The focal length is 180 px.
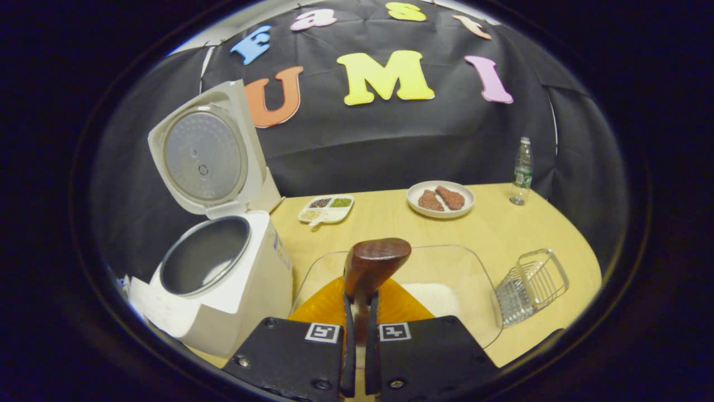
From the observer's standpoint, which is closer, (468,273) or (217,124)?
(217,124)

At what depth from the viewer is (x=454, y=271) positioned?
0.863 ft

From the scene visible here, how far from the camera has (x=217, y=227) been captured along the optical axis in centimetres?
23.4

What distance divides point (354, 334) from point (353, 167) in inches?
26.24

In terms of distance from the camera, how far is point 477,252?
0.937 feet

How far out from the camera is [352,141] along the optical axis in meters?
0.646

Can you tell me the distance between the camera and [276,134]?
0.645 meters

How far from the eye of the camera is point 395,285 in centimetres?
11.7

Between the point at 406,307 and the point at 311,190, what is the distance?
2.341 ft

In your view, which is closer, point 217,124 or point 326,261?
point 217,124

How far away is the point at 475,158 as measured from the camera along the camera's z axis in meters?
0.604

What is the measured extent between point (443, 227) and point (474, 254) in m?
0.114

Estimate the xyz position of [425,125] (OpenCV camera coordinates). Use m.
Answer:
(0.252, -0.336, 0.585)

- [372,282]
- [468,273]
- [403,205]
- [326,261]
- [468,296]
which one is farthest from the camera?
[403,205]

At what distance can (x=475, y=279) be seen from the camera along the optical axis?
23.0 centimetres

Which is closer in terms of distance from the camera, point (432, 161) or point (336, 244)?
point (336, 244)

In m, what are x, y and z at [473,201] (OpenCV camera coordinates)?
(0.319, -0.010, 0.426)

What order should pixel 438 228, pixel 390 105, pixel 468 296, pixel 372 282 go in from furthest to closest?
pixel 390 105, pixel 438 228, pixel 468 296, pixel 372 282

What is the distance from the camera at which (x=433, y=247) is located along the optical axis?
33.1cm

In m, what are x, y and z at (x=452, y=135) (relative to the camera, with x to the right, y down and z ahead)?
(0.366, -0.301, 0.581)

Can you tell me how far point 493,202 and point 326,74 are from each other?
0.809 m

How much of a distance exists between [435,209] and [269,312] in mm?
440

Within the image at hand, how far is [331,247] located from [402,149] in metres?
0.481
